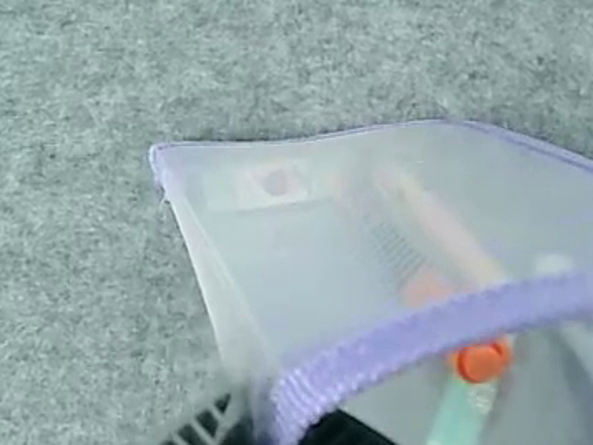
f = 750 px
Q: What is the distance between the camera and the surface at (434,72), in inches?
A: 12.7 inches
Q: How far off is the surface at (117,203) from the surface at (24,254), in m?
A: 0.042 meters
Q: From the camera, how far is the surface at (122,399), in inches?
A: 11.4 inches
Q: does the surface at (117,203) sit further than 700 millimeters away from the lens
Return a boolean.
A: false
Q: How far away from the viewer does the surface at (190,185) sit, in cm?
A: 29.1 centimeters
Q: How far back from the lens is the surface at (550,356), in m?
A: 0.292 meters
